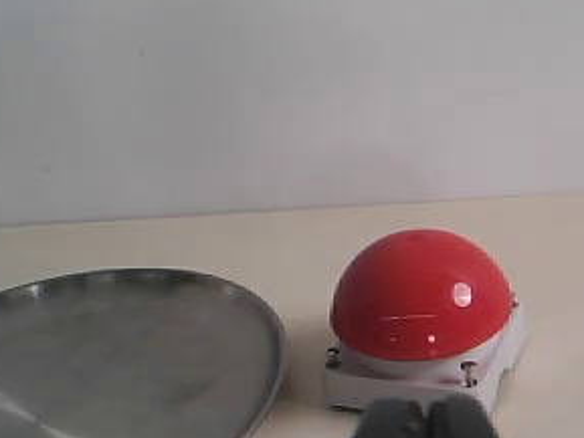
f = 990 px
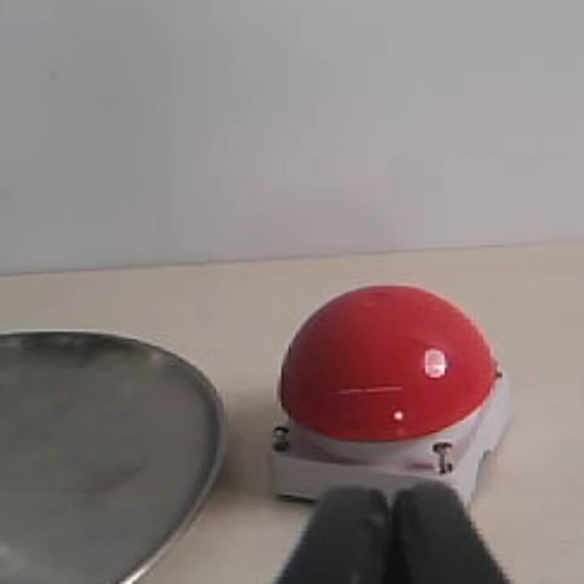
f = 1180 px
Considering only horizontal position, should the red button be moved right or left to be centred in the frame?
left
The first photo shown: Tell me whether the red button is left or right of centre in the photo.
right
